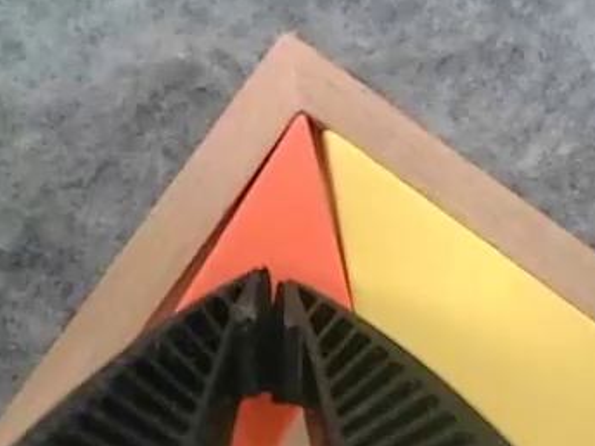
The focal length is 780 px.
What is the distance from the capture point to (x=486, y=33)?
139mm

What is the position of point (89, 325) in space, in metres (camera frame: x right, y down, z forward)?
(-0.033, 0.016, 0.126)

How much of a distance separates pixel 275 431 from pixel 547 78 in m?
0.077

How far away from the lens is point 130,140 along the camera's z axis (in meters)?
0.132

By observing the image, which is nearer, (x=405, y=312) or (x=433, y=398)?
(x=433, y=398)

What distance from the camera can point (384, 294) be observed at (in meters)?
0.128

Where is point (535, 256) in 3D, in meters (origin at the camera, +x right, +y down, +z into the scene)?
(0.039, 0.006, 0.131)

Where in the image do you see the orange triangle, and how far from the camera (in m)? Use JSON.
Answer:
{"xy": [286, 211], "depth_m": 0.128}

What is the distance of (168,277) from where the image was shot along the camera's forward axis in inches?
4.99

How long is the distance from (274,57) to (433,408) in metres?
0.065

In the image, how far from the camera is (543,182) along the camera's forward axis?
140 mm

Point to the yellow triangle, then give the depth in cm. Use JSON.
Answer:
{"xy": [481, 355], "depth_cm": 12.9}

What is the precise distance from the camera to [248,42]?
135mm

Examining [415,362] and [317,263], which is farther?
[317,263]

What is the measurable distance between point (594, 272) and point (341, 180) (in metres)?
0.045

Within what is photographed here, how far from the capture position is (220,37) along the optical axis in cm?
13.5

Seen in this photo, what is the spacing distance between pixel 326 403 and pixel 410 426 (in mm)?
11

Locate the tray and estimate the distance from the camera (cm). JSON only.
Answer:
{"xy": [147, 267], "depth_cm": 12.7}

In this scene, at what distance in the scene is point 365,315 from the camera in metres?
0.128
